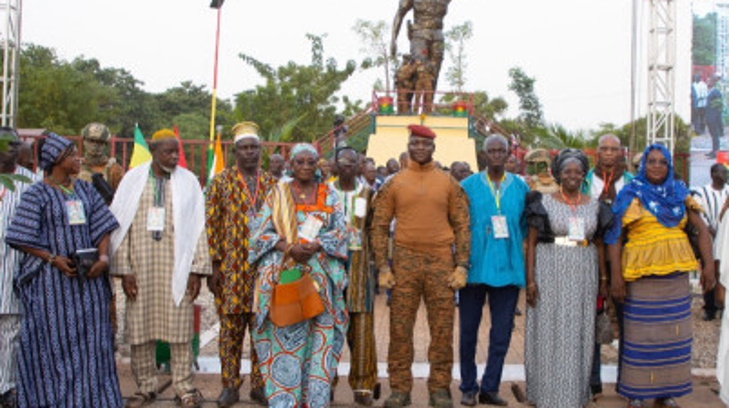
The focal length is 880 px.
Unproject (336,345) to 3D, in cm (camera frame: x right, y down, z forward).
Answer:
(-19, 97, 602)

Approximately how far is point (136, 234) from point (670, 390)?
3775mm

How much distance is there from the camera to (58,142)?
5.77m

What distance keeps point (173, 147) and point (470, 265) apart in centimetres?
223

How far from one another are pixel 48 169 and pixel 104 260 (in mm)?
683

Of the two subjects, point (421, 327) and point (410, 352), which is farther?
point (421, 327)

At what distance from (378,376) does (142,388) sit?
179 centimetres

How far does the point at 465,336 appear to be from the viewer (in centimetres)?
620

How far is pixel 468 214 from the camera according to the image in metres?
6.14

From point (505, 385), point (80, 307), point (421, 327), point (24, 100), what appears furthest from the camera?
point (24, 100)

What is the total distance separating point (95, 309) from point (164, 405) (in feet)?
2.71

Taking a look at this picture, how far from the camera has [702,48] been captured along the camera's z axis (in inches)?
812

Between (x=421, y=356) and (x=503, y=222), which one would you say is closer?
(x=503, y=222)

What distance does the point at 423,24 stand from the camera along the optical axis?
1604 cm

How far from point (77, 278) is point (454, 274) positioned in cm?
249

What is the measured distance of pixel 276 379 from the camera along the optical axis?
19.2 feet

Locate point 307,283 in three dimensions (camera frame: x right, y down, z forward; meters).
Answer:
(-0.37, 0.52, 5.77)

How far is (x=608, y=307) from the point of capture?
6.41 m

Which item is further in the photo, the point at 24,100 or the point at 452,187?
the point at 24,100

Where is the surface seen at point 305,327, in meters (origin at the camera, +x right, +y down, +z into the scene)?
(-0.40, 0.84, 5.97)

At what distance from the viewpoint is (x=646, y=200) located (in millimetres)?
5933

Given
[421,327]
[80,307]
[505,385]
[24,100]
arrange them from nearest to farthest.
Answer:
[80,307]
[505,385]
[421,327]
[24,100]

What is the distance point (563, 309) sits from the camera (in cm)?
604
